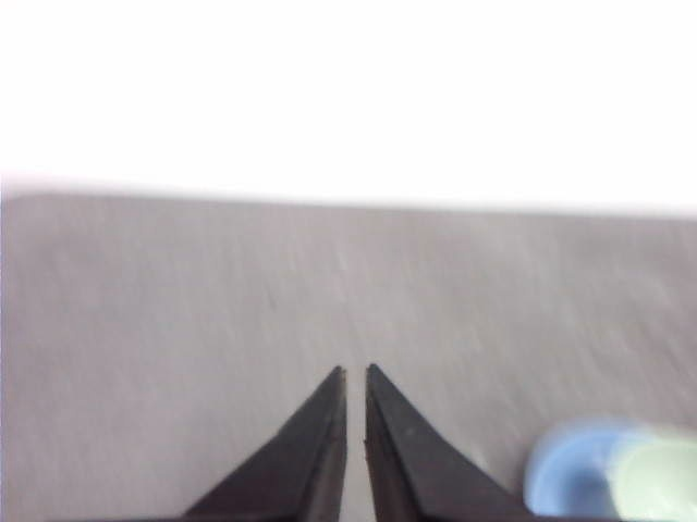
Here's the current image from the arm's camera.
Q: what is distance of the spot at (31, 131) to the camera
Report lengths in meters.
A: It's about 0.637 meters away.
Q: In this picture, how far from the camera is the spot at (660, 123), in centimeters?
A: Its depth is about 71.7 centimeters.
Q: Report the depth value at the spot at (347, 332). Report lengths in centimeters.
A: It's about 47.4 centimeters away.
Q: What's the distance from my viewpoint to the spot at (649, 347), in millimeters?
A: It's roughly 523 millimeters from the lens.
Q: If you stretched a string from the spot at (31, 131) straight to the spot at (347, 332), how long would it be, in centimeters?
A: Approximately 50.0 centimeters.
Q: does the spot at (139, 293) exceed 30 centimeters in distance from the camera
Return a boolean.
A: true
